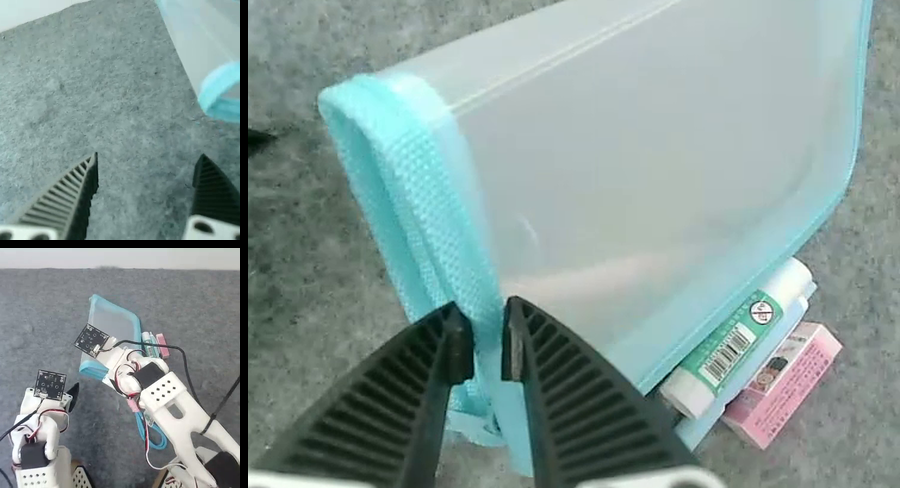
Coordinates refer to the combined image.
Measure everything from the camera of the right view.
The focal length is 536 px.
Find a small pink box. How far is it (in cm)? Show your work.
Location: (786, 381)
Endpoints: (739, 435), (829, 332)
Apparent span = sqrt((829 - 739)^2 + (435 - 332)^2) = 137 px
True span ≈ 6.0 cm
Distance = focal length * true span / apparent span = 536 * 6.0 / 137 = 23.5 cm
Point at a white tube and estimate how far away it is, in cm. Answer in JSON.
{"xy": [734, 343], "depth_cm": 22.8}
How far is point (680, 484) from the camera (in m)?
0.075
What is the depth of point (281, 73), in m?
0.205
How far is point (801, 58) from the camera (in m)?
0.218
